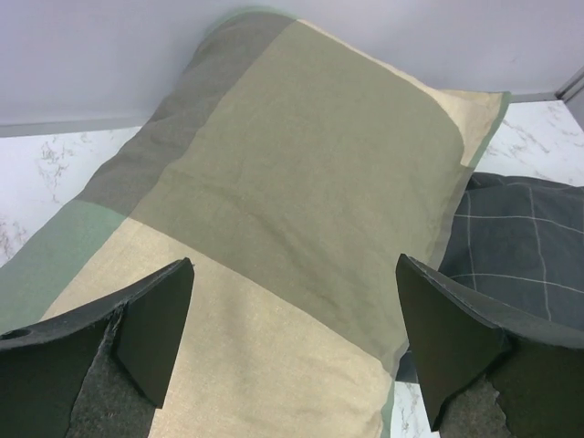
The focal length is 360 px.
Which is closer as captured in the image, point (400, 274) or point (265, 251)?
point (400, 274)

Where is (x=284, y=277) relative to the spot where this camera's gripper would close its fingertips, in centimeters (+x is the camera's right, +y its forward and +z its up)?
(-0.8, 13.2, -2.6)

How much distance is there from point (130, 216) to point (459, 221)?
43.9 cm

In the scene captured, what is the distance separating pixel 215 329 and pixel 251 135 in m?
0.16

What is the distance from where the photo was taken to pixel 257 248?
280 mm

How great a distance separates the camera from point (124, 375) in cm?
9.1

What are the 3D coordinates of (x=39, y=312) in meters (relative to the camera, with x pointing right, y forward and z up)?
(-0.180, 0.247, -0.064)

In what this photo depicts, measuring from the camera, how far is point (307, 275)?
0.947 ft

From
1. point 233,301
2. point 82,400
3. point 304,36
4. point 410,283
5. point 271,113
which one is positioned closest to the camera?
point 82,400

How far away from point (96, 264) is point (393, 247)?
252mm

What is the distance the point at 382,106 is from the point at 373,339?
0.775 ft

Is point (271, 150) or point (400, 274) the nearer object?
point (400, 274)

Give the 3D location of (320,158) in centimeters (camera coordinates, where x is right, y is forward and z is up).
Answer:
(2.1, 31.9, 5.6)

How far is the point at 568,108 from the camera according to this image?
31.75 inches

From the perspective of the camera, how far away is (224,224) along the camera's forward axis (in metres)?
0.28

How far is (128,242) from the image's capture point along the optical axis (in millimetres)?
268

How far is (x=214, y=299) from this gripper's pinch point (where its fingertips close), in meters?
0.13

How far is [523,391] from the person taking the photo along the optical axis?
0.07m

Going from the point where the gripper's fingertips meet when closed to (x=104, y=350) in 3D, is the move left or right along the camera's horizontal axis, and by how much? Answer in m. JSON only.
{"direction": "left", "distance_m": 0.043}

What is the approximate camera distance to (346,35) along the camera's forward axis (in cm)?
52.3

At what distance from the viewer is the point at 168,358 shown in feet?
0.40

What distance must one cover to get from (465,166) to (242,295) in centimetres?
37.1

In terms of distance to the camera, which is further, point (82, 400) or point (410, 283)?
point (410, 283)

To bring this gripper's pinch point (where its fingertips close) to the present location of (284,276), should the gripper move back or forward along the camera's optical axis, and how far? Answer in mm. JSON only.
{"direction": "forward", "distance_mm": 132}

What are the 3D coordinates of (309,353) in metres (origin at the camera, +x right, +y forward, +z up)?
(0.010, 0.280, -0.104)

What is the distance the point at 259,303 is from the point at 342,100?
0.710ft

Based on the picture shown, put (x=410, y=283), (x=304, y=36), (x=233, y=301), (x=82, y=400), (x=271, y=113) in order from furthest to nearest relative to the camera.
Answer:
(x=304, y=36)
(x=271, y=113)
(x=233, y=301)
(x=410, y=283)
(x=82, y=400)
